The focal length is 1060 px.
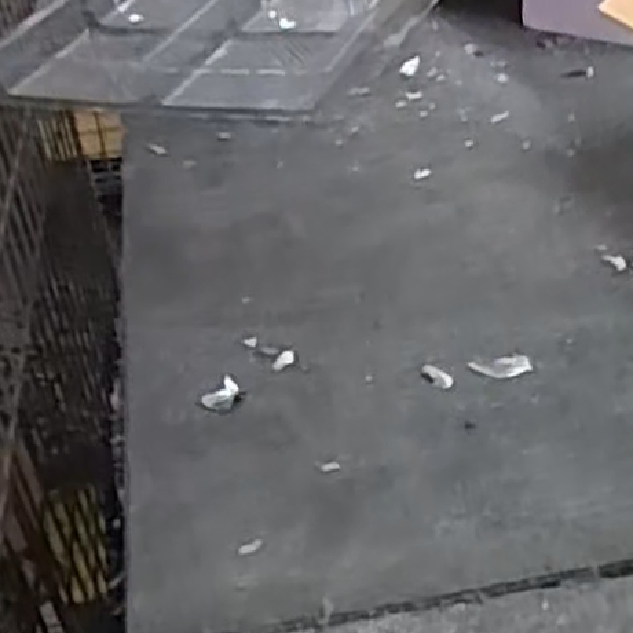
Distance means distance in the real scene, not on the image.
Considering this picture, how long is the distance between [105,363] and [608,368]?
1.044 m

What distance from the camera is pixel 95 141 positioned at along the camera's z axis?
201.0 cm

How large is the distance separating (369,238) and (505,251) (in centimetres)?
8.5

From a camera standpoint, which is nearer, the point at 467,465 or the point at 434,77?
the point at 467,465

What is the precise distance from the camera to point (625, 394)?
19.99 inches

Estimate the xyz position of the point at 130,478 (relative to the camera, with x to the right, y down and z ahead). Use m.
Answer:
(-0.087, 0.075, 0.493)

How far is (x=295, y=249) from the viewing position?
65.2cm

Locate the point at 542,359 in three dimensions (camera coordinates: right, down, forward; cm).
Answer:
(11.4, 2.2, 53.5)

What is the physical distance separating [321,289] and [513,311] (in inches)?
4.50

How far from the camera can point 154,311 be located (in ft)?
1.952

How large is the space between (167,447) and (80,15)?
2.074 feet

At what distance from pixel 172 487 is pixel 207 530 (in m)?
0.034

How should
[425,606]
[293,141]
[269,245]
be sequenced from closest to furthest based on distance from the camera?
[425,606] → [269,245] → [293,141]

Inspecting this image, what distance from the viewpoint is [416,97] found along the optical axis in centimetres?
81.2

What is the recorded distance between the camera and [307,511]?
0.468 meters

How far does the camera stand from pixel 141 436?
1.692ft

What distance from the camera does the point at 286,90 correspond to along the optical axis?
2.619 ft

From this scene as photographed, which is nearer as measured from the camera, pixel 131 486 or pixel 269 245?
pixel 131 486

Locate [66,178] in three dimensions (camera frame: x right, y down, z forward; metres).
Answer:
(-0.398, -0.220, 1.700)

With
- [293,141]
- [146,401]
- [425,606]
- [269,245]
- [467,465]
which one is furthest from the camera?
[293,141]

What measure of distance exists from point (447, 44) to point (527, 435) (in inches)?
18.73

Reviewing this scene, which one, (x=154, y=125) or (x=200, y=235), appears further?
(x=154, y=125)

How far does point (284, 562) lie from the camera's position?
444 mm
